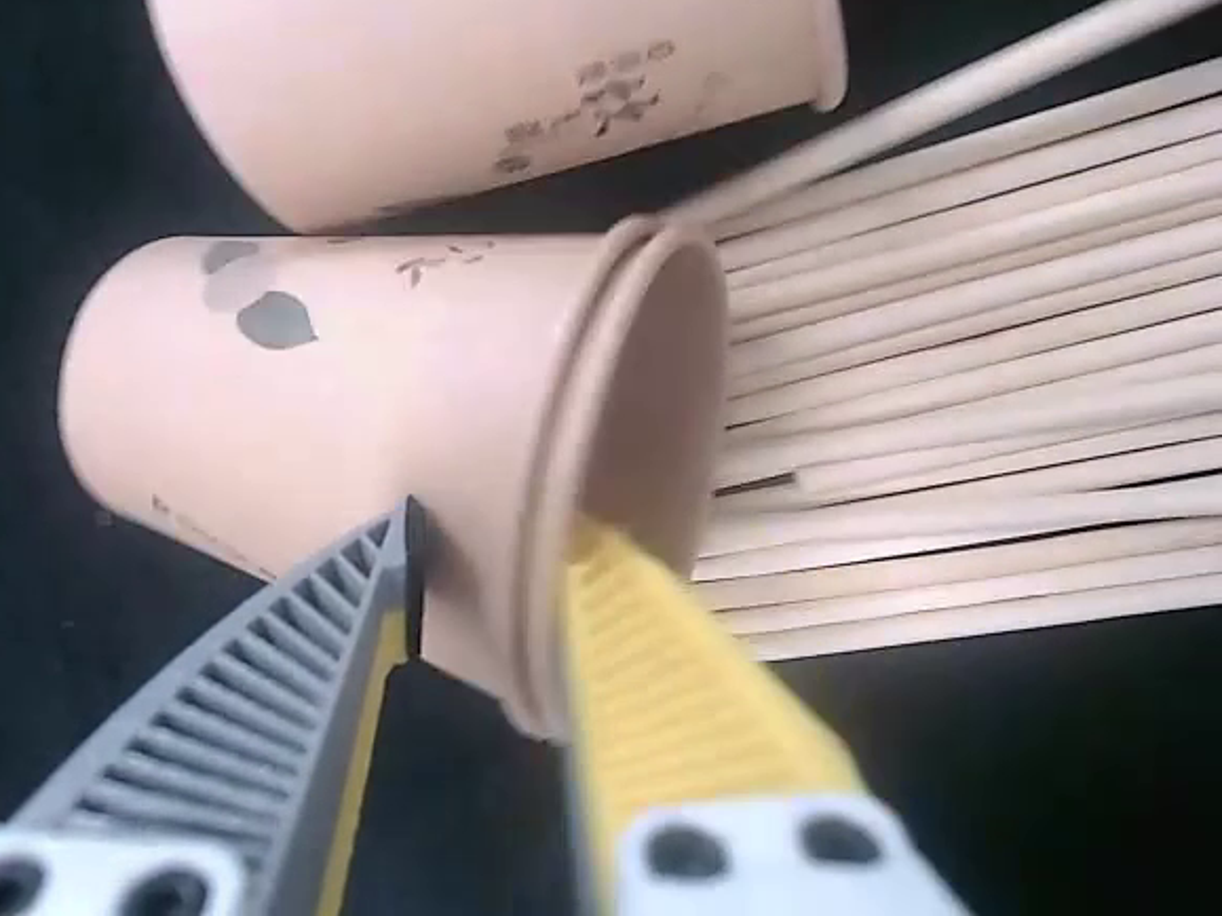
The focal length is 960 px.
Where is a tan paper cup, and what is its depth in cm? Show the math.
Location: (374, 55)
Edge pixels: (169, 66), (845, 66)
Size in the image = 845 - 169 = 676 px
Actual size ≈ 10.0 cm
Distance from the camera = focal length × actual size / size in the image = 960 × 10.0 / 676 = 14.2 cm
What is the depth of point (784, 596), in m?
0.188
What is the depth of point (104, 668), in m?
0.211
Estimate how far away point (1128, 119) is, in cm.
17.0
